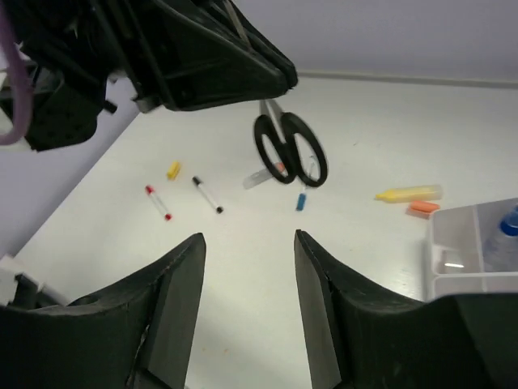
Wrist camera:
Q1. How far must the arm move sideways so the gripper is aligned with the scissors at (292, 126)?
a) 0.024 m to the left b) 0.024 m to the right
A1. b

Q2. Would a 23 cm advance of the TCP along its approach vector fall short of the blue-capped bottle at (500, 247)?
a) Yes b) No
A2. b

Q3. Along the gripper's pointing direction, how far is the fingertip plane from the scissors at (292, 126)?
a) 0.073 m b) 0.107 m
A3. a

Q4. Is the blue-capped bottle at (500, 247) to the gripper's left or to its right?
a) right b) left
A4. a

